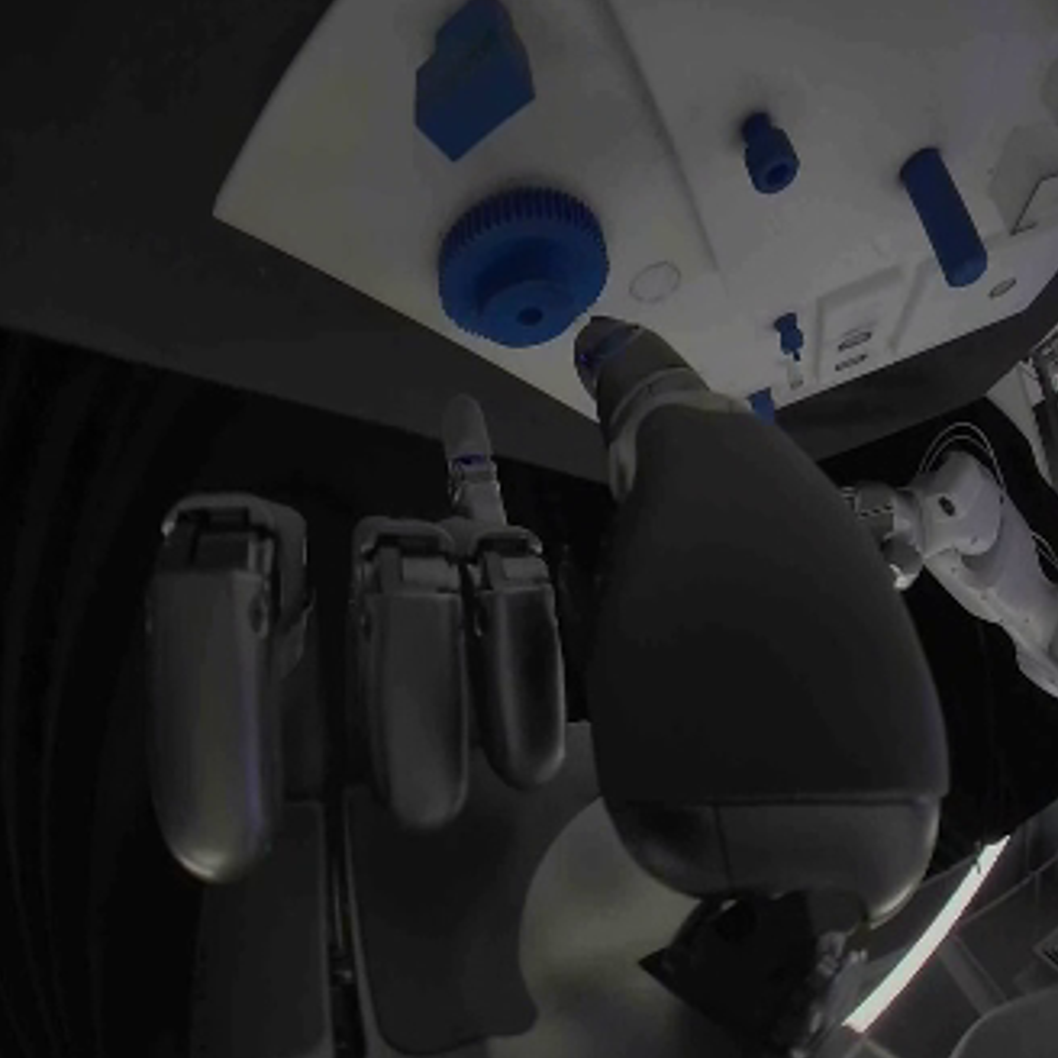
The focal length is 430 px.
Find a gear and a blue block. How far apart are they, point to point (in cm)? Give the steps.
Gear: at (524, 266), depth ≈ 13.0 cm
Blue block: at (472, 69), depth ≈ 6.5 cm
Offset across the image ≈ 0.8 cm
Depth offset = 13.0 - 6.5 = 6.5 cm
Straight-line distance = √(offset across the image² + depth offset²) = √(0.8² + 6.5²) = 6.5 cm
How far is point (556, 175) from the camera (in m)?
0.12
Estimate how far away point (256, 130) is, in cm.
8.2
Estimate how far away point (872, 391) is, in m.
0.40
